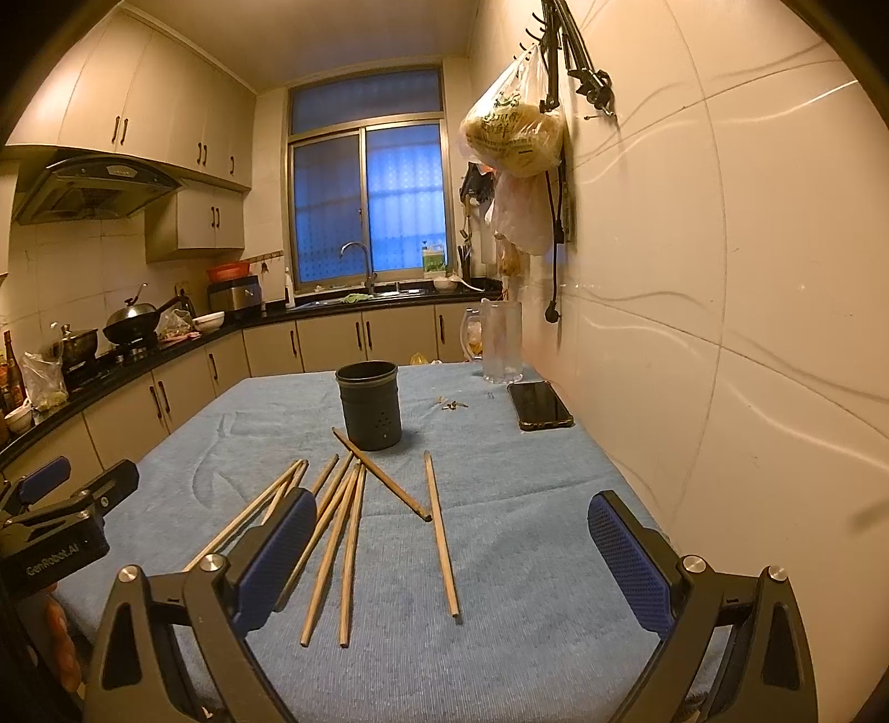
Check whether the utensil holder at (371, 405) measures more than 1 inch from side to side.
Yes
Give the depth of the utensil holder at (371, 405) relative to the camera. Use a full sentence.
Measured from the camera, the utensil holder at (371, 405) is 16.2 inches away.
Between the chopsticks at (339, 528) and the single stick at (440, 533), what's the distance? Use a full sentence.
Measured in 3D, the distance from the chopsticks at (339, 528) to the single stick at (440, 533) is 3.8 inches.
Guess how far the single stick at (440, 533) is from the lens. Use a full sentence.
The depth at the single stick at (440, 533) is 11.0 inches.
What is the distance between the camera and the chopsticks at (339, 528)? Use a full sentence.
The chopsticks at (339, 528) lie at roughly 11.4 inches from the camera.
